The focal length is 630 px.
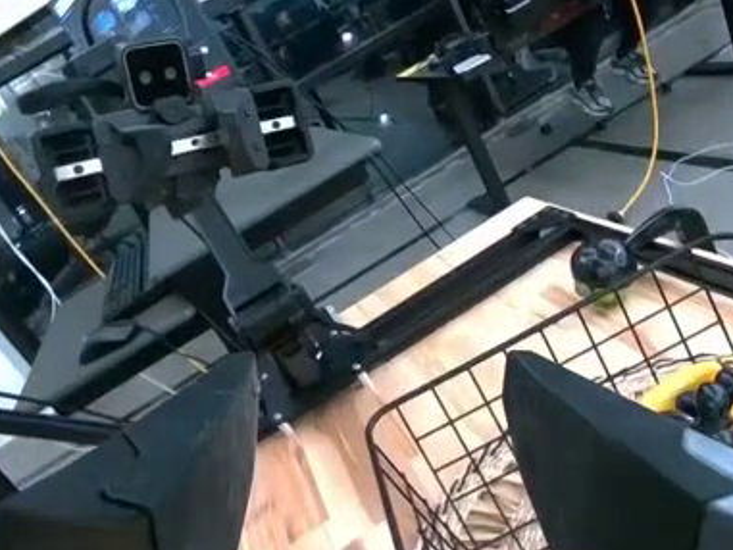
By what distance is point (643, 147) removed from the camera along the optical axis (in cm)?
288.0

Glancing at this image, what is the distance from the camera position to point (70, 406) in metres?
1.011

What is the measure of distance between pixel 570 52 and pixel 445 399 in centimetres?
289.3

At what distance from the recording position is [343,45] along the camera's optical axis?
11.617 feet

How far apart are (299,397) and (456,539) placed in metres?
0.299

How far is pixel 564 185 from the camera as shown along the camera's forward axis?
2.915 meters

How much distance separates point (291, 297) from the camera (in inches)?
27.35

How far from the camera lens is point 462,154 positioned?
3837 millimetres

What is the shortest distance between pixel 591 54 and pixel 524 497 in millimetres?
3046

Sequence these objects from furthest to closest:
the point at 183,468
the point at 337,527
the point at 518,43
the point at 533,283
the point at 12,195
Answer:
the point at 12,195, the point at 518,43, the point at 533,283, the point at 337,527, the point at 183,468

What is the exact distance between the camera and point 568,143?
3.285 m

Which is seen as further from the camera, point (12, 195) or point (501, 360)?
point (12, 195)

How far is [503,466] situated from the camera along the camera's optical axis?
0.522 metres

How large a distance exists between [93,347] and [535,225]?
0.751 m

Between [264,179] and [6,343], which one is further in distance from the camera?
[6,343]

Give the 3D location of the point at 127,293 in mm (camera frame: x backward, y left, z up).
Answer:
(-1197, 470, -36)

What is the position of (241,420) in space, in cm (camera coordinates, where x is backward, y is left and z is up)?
(-8.8, 1.8, -2.1)

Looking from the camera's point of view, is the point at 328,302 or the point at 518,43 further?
the point at 328,302

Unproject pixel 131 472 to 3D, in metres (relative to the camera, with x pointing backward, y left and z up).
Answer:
(-0.062, 0.024, -0.020)

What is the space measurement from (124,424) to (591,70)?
10.026 ft

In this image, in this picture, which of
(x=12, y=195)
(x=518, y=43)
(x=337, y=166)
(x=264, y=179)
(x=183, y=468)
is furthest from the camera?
(x=12, y=195)

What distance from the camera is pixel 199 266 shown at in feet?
3.350

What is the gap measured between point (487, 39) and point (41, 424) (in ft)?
7.284
